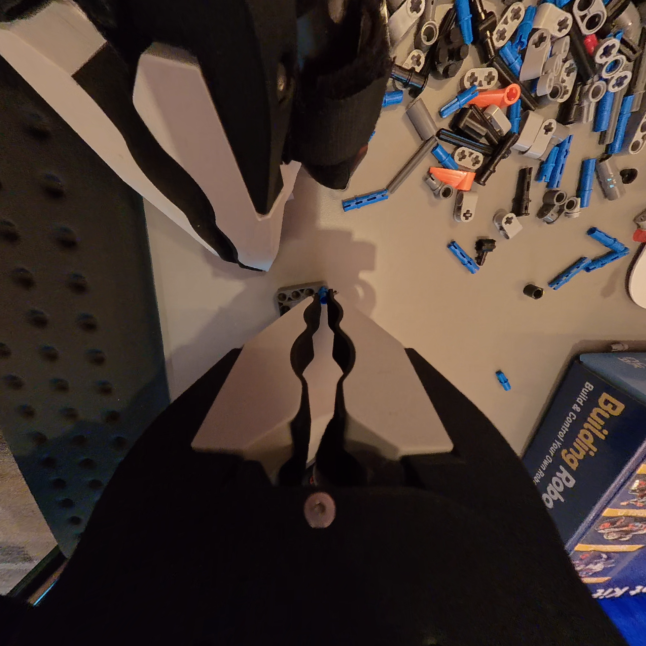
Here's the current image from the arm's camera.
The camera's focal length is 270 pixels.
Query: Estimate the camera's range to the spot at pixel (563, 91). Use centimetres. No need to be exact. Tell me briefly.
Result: The spot at pixel (563, 91) has a depth from the camera of 13 cm.
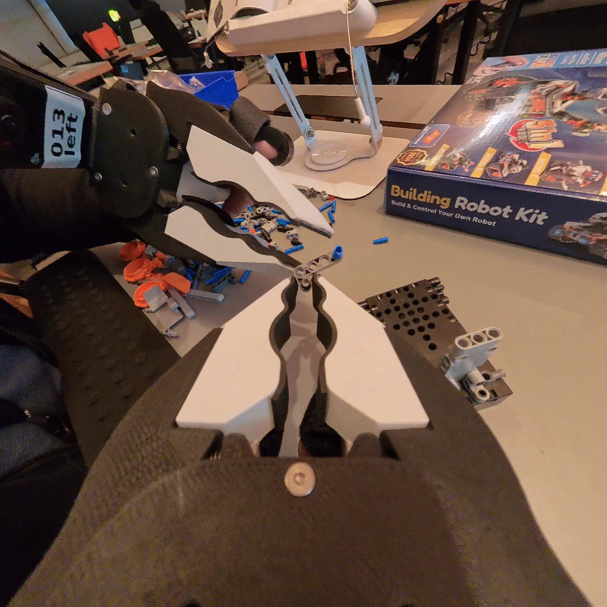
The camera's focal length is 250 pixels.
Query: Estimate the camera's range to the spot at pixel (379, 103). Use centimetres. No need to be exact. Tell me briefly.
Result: The spot at pixel (379, 103) has a depth from the camera of 52 cm.
